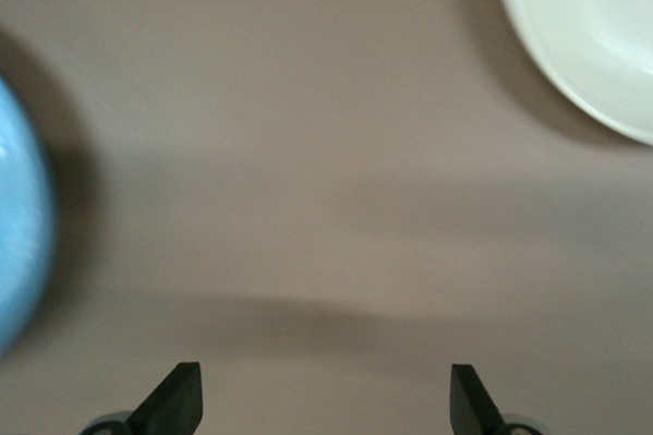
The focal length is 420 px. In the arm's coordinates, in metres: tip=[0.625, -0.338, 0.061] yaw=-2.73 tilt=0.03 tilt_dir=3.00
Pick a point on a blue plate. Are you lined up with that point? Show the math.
Blue plate: pixel (27, 218)
Where the gripper would land: (330, 330)
Offset right in the picture ~ -0.142 m
Offset up in the picture ~ 0.065 m
Picture right, in the arm's axes = (cos(yaw), sin(yaw)) = (cos(-2.73), sin(-2.73)) = (-0.916, -0.400)
Picture up, in the arm's axes = (-sin(yaw), cos(yaw)) = (0.400, -0.916)
Move = offset right * picture right + offset up * picture up = -0.142 * (-0.916, -0.400) + 0.065 * (0.400, -0.916) = (0.156, -0.003) m
New position = tip + move = (0.625, -0.338) + (0.156, -0.003) = (0.781, -0.341) m
Length of the move = sqrt(0.156**2 + (-0.003)**2) = 0.156 m
Lined up (within 0.02 m)? 0.156 >= 0.02, so no
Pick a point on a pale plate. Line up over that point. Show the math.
Pale plate: pixel (608, 27)
Where the gripper would land: (330, 330)
Offset right in the picture ~ 0.140 m
Offset up in the picture ~ 0.153 m
Picture right, in the arm's axes = (cos(yaw), sin(yaw)) = (cos(-2.73), sin(-2.73)) = (-0.916, -0.400)
Picture up, in the arm's axes = (-sin(yaw), cos(yaw)) = (0.400, -0.916)
Move = offset right * picture right + offset up * picture up = 0.140 * (-0.916, -0.400) + 0.153 * (0.400, -0.916) = (-0.067, -0.196) m
New position = tip + move = (0.625, -0.338) + (-0.067, -0.196) = (0.558, -0.534) m
Length of the move = sqrt((-0.067)**2 + (-0.196)**2) = 0.207 m
Lined up before moving (within 0.02 m)? 0.207 >= 0.02, so no
